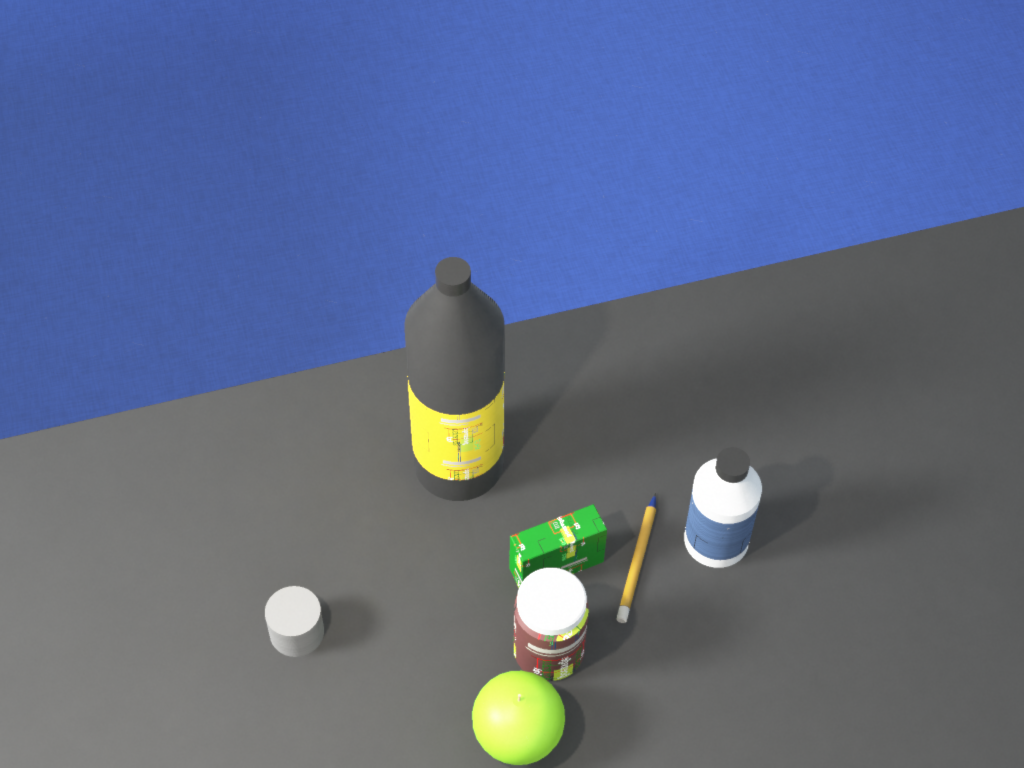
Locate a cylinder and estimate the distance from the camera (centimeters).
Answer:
(294, 621), 161.3 centimeters

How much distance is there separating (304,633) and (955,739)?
592mm

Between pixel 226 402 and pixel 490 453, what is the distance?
292mm

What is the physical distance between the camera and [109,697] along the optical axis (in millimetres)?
1618

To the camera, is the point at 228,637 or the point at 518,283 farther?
the point at 518,283

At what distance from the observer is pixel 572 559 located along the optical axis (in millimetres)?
1665

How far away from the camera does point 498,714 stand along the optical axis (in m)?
1.54

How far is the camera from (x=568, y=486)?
1745 millimetres

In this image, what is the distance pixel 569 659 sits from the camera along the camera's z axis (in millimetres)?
1598

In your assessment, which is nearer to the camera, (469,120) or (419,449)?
(419,449)

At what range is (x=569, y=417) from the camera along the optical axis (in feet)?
5.87

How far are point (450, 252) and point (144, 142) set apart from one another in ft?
1.82

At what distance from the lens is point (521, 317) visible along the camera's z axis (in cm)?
274.5

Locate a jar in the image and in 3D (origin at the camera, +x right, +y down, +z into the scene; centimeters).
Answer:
(550,623), at (3.3, 20.7, 154.3)

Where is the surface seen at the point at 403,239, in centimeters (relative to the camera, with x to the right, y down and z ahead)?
(-17.2, -22.9, 282.7)

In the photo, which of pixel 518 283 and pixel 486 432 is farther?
pixel 518 283

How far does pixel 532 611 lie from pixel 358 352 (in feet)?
3.96

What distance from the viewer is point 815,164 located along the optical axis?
9.582ft

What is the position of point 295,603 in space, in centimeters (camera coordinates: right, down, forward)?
(-19.7, 19.9, 162.3)
